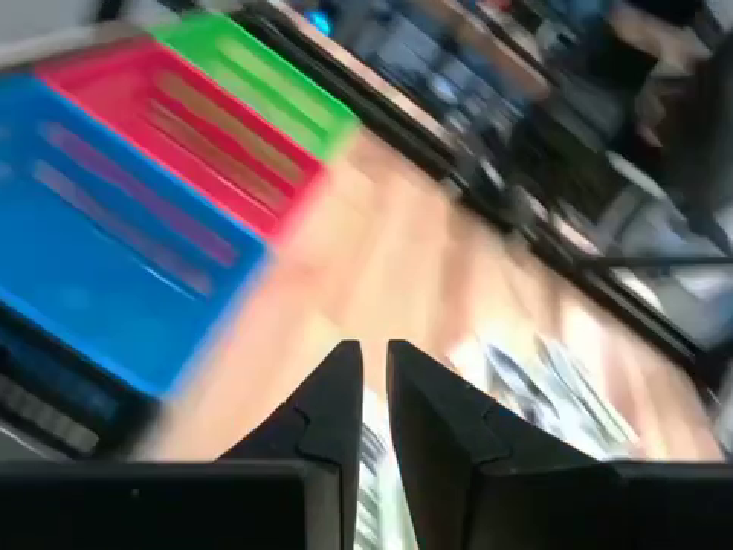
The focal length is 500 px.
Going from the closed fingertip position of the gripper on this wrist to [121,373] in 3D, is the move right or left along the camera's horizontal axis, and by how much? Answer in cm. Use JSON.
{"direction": "left", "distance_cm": 9.0}

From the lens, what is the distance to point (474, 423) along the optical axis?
69 mm

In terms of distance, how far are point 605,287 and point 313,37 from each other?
50.8 cm

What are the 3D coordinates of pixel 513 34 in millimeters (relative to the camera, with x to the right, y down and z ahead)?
(510, -838, 1761)

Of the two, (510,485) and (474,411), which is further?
(474,411)

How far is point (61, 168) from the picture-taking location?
0.846 ft

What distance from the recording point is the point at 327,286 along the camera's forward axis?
363 mm

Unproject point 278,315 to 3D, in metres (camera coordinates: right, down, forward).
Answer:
(-0.057, 0.026, 0.316)

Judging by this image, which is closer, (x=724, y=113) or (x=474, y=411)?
(x=474, y=411)

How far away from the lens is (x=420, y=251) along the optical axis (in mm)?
476

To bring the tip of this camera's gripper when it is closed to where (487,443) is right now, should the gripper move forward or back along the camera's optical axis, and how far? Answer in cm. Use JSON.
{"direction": "back", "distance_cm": 4.6}

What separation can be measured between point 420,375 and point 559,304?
21.32 inches

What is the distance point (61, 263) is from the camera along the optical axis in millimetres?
245

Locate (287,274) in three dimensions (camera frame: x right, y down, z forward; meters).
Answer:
(-0.056, 0.000, 0.346)

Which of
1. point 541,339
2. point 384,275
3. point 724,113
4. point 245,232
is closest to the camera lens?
point 724,113

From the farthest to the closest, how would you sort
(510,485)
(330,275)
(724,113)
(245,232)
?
1. (330,275)
2. (245,232)
3. (724,113)
4. (510,485)

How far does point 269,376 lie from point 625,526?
25.9cm

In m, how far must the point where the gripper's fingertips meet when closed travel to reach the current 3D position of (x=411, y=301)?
0.305

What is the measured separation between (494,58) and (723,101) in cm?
162.8

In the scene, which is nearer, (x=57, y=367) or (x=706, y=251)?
(x=57, y=367)

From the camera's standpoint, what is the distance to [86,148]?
0.250 m

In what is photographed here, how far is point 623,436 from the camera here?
47.0 centimetres

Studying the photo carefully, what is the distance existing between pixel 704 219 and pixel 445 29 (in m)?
1.667

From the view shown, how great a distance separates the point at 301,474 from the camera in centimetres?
3.4

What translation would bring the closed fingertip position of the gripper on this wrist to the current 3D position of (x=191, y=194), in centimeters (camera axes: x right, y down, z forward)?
(-9.4, -6.2, 14.4)

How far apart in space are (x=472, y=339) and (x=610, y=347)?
25.1cm

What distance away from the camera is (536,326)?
0.515 meters
